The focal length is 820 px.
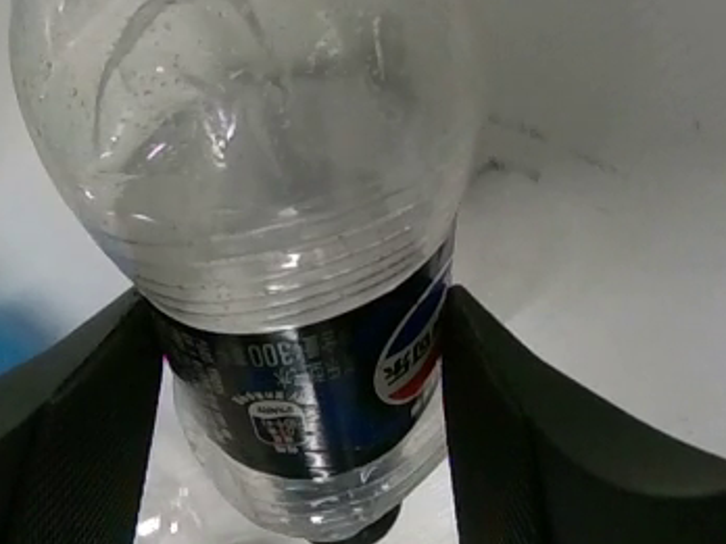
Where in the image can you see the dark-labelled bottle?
(255, 113)

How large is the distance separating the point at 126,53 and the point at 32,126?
5.3 centimetres

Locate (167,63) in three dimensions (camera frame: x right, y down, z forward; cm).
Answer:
(-3.0, -3.2, 12.2)

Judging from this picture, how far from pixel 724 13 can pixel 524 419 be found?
94mm

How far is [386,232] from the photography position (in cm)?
11.9

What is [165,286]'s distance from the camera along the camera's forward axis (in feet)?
0.400

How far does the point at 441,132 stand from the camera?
0.517 feet

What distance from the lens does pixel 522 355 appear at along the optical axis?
4.31 inches

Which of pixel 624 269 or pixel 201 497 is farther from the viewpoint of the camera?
pixel 201 497

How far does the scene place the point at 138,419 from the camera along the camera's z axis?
5.02 inches

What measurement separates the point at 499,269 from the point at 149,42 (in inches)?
3.97

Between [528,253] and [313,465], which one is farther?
[528,253]

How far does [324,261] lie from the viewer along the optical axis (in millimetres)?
117

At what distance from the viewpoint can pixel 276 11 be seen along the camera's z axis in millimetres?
131

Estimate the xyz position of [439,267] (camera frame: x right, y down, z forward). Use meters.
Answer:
(0.012, -0.001, 0.133)

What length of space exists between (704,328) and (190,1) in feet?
0.476

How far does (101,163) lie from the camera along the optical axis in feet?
0.413

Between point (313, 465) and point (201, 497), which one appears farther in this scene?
point (201, 497)
